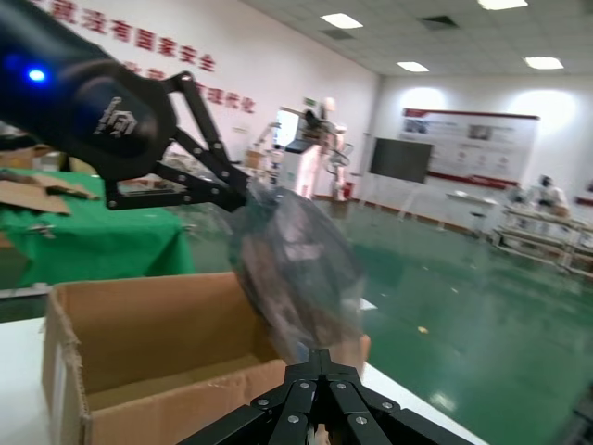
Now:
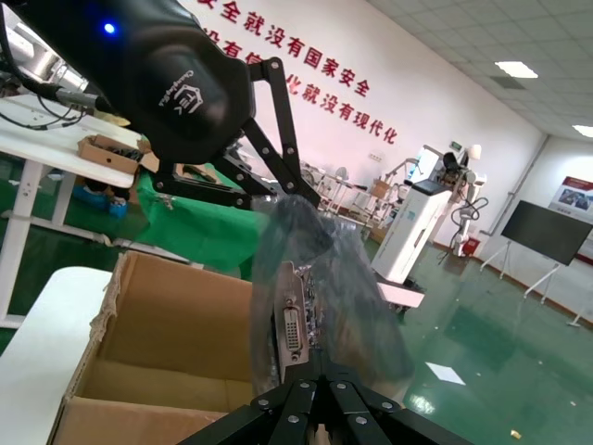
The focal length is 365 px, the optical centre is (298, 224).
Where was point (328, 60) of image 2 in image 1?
[163, 40]
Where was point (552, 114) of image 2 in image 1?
[380, 57]
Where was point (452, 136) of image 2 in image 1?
[303, 93]
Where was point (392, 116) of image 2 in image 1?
[246, 86]
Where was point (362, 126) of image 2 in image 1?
[218, 102]
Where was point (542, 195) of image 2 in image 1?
[391, 129]
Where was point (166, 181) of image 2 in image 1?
[116, 198]
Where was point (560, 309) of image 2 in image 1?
[427, 221]
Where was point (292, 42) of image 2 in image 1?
[115, 25]
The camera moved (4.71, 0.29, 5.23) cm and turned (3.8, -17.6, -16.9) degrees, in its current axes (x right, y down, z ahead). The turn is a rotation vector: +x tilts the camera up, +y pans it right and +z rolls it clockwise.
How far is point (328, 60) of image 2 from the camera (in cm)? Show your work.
Match in image 1: (163, 40)
Lens distortion: small
Without the rotation = (163, 40) rotated by (-3.8, 17.6, 16.9) degrees = (332, 63)
Parallax in x = 332 - 328 = 4 px, too small to triangulate
Depth: about 634.9 cm
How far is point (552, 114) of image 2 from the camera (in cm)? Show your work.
Match in image 1: (380, 57)
Lens distortion: small
Without the rotation = (380, 57) rotated by (-3.8, 17.6, 16.9) degrees = (555, 115)
Parallax in x = 555 - 552 = 3 px, too small to triangulate
Depth: about 694.2 cm
